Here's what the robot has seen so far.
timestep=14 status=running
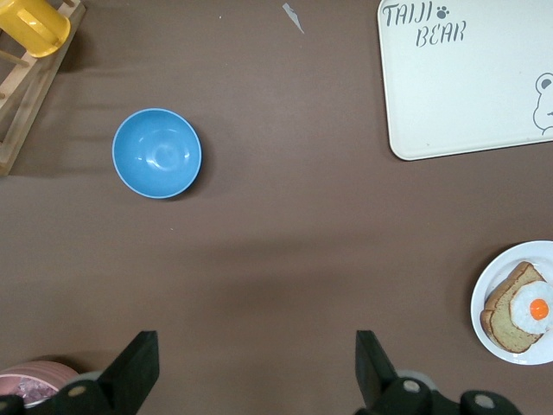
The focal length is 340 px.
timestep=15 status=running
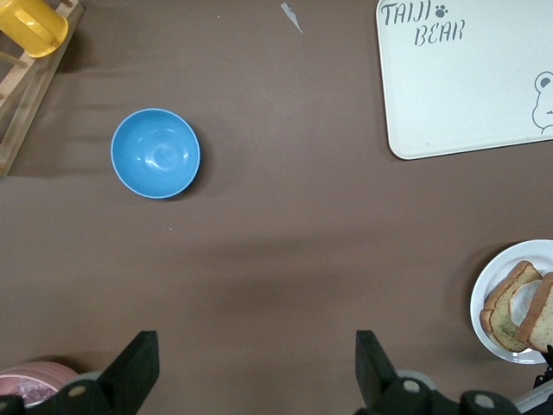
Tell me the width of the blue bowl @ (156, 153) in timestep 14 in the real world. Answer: 13.9 cm, roughly.
